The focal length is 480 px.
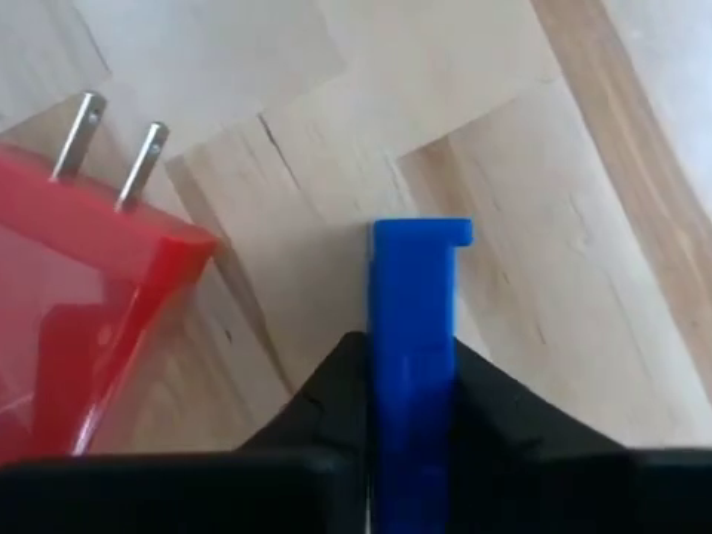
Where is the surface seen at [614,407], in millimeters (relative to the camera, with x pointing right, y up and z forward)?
(58, -31, 106)

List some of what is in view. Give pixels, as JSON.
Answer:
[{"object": "red plug-in charger", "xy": [24, 341]}]

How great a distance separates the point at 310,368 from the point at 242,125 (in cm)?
5.0

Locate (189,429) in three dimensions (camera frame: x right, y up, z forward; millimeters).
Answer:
(-34, -33, 98)

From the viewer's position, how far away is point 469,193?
97 mm

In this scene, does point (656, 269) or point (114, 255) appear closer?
point (114, 255)

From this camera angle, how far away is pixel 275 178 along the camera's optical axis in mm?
93

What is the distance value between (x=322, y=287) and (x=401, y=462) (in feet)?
0.122

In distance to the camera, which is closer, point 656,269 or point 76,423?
point 76,423

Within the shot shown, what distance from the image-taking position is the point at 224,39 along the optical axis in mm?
89

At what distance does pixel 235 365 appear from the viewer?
9.7 centimetres

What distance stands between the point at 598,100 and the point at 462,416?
0.228 feet

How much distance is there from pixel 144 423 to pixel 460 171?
82 mm

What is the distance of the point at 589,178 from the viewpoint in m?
0.099

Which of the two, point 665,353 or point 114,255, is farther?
point 665,353

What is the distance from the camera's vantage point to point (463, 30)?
0.304 ft

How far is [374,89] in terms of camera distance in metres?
0.093

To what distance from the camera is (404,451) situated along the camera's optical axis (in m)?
0.074
